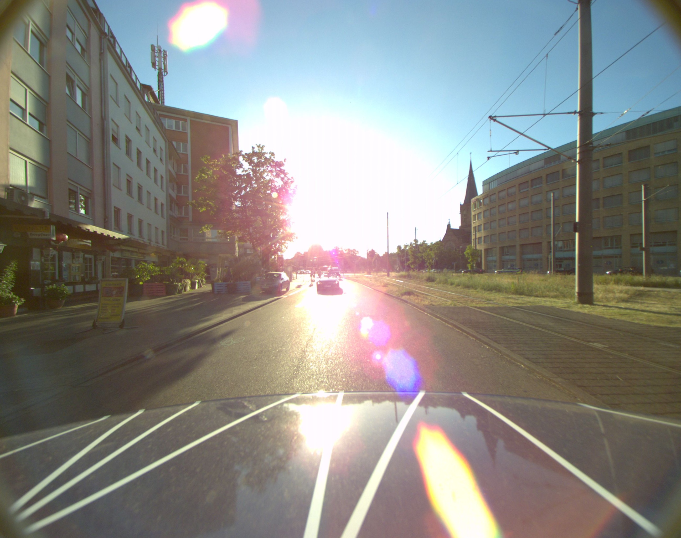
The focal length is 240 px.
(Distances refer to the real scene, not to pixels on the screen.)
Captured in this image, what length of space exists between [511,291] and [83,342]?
17.6 meters

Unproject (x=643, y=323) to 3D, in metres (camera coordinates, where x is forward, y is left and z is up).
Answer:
(6.56, -8.26, -1.41)

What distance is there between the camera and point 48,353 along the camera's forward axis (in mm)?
5164

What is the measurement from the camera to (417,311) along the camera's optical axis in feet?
29.1

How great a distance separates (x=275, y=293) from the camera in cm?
1800

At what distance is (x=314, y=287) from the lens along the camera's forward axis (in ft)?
76.1

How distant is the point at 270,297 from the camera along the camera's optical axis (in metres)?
15.4

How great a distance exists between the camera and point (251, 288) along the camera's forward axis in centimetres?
1784

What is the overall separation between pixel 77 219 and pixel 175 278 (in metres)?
5.50

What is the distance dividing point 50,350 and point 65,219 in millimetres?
10339

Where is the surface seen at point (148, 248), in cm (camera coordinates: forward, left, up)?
(2008, 1622, 196)

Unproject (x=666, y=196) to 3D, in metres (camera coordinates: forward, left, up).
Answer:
(37.45, -50.91, 11.75)

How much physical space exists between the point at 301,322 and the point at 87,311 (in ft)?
32.6

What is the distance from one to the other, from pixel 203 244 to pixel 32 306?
959 inches

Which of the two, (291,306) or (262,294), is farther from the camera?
(262,294)

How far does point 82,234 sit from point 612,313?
22.3m

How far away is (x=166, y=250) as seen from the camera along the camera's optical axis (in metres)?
22.6

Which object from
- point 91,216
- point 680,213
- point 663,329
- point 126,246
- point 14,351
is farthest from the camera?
point 680,213

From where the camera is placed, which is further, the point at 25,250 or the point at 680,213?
the point at 680,213

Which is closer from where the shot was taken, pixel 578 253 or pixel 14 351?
pixel 14 351

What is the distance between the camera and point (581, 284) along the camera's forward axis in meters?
8.70

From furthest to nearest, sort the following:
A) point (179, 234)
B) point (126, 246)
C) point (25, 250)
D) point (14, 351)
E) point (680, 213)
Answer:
point (680, 213), point (179, 234), point (126, 246), point (25, 250), point (14, 351)

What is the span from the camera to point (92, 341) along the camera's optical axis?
5912mm
